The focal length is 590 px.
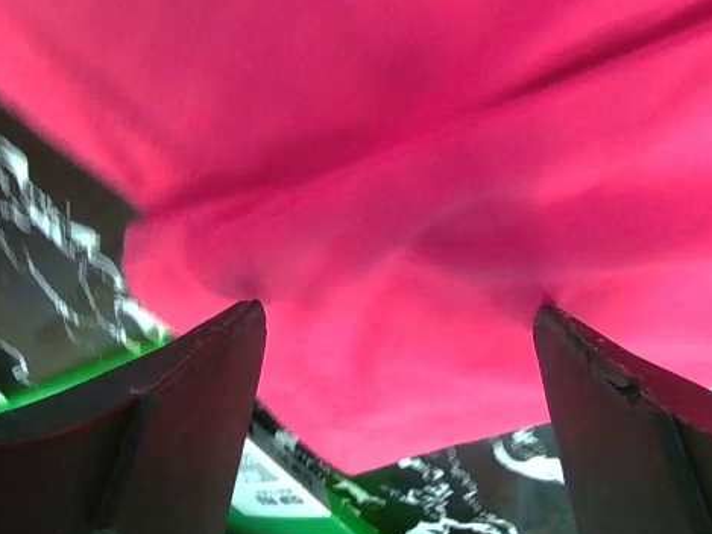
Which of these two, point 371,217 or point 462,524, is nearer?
point 371,217

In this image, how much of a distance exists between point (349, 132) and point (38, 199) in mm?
110

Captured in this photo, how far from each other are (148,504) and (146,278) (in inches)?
3.39

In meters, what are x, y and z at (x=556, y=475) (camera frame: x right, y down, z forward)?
(0.072, 0.075, 0.209)

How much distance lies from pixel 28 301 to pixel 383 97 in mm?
165

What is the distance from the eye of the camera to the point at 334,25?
0.395ft

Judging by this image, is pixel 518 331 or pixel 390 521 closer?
pixel 518 331

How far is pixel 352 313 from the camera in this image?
0.157m

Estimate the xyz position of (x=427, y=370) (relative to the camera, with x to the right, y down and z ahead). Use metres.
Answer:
(0.020, 0.029, 0.168)

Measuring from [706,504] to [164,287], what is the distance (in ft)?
0.446

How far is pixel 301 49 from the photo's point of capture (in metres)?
0.126

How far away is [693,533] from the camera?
6.8 centimetres

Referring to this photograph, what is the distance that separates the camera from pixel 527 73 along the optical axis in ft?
0.375

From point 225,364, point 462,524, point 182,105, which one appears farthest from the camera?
point 462,524

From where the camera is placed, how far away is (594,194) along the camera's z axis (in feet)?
0.403

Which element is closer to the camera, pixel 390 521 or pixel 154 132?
pixel 154 132

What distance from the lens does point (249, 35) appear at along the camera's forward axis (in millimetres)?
127

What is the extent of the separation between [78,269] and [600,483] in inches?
6.86

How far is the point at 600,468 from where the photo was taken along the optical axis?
10.0 cm

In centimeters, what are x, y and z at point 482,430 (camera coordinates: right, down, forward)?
(4.1, 5.2, 18.9)

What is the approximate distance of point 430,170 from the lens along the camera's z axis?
128mm

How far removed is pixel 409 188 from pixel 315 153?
25 mm

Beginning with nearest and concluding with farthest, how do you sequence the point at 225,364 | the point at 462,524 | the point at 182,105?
the point at 225,364, the point at 182,105, the point at 462,524
